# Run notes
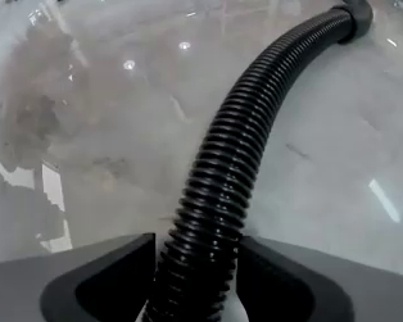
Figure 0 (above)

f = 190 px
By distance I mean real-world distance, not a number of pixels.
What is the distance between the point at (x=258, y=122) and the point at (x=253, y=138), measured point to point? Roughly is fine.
1 centimetre.

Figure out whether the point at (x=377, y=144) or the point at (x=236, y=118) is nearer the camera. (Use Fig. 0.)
The point at (x=236, y=118).

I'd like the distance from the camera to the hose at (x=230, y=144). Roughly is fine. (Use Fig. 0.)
11 centimetres.

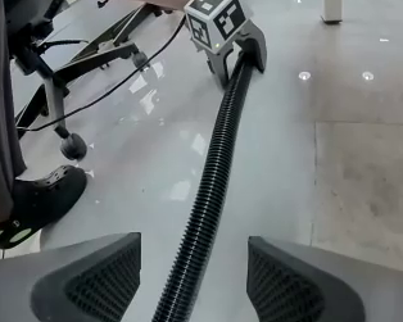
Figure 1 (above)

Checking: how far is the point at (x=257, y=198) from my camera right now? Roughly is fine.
26 centimetres.

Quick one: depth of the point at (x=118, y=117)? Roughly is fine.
51 centimetres.

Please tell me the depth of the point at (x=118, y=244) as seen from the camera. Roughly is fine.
8 centimetres.

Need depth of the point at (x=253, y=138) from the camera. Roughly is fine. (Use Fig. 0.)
11 centimetres.

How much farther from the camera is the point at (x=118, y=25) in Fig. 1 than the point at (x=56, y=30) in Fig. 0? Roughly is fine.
95 centimetres.

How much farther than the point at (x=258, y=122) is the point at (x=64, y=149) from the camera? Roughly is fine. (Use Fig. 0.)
4 centimetres.

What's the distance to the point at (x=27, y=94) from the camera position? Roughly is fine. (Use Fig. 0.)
19 centimetres.

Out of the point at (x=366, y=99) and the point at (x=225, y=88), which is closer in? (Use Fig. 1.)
The point at (x=366, y=99).

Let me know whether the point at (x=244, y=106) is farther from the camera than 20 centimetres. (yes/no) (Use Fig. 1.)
Yes.

